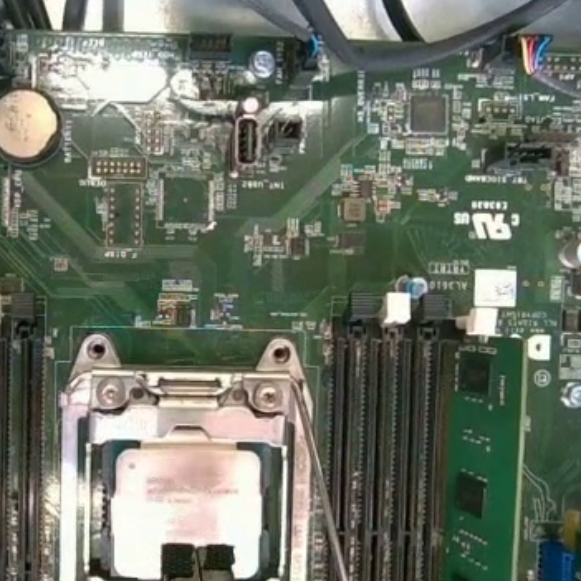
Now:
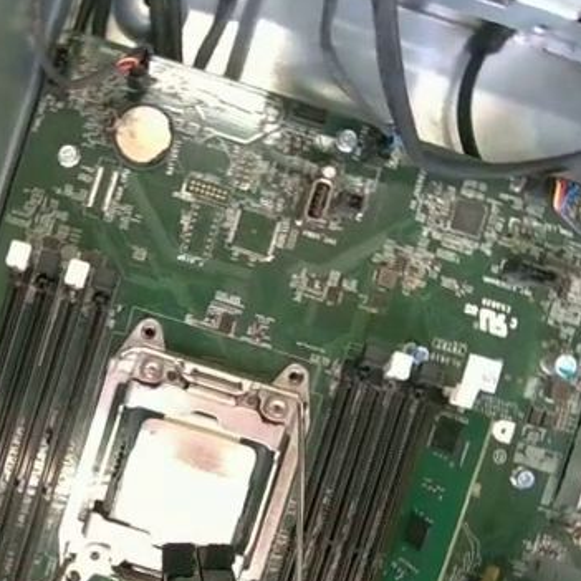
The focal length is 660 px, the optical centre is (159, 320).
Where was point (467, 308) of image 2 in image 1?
[457, 218]
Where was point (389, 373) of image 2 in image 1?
[387, 319]
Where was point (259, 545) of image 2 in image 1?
[293, 559]
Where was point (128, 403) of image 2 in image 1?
[95, 439]
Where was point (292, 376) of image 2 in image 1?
[276, 354]
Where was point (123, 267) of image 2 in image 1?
[46, 284]
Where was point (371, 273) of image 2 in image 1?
[335, 210]
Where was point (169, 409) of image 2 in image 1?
[145, 433]
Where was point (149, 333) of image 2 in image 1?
[98, 351]
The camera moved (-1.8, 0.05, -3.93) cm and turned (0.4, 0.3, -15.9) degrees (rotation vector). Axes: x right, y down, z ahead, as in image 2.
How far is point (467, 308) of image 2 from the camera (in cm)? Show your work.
In image 1: (457, 218)
Lens distortion: small
With the camera's turn undone = (457, 218) rotated by (-0.4, -0.3, 15.9) degrees = (469, 308)
Disparity in x = 469 - 467 = 2 px, too small to triangulate
Estimated depth ≈ 24.1 cm
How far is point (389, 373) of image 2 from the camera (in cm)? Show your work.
In image 1: (387, 319)
Lens distortion: small
With the camera's turn undone = (387, 319) rotated by (-0.4, -0.3, 15.9) degrees = (374, 385)
Disparity in x = 374 - 389 = -15 px
Pixels from centre = 374 - 159 = 215 px
Depth = (focal length × move right - pixels from centre × move ahead) / disparity = (660 × (-1.8) - 215 × (-3.93)) / (-15) = (-1188 - (-844.95)) / (-15) = -343.05 / (-15) = 22.9 cm
